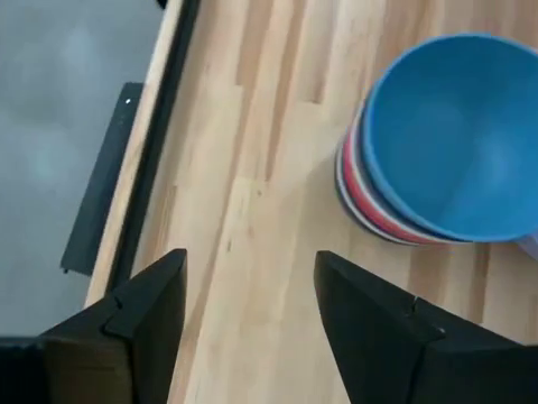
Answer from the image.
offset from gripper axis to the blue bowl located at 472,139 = Right 0.202 metres / up 0.003 metres
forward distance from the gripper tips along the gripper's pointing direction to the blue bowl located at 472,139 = 0.214 metres
